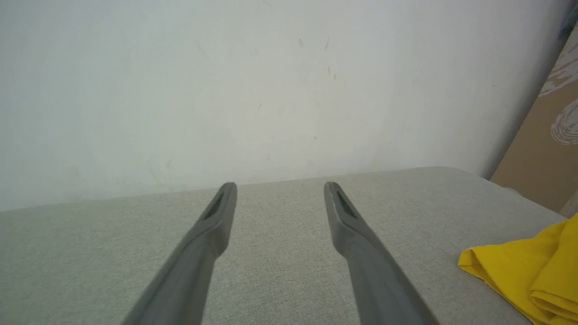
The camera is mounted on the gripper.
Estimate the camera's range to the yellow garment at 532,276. 24.3 centimeters.
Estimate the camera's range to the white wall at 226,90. 46.1 centimeters.
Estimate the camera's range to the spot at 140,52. 38.3 centimeters.
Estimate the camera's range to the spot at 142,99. 41.8 centimeters.
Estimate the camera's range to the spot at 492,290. 24.0 centimeters.
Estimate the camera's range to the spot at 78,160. 42.9 centimeters.
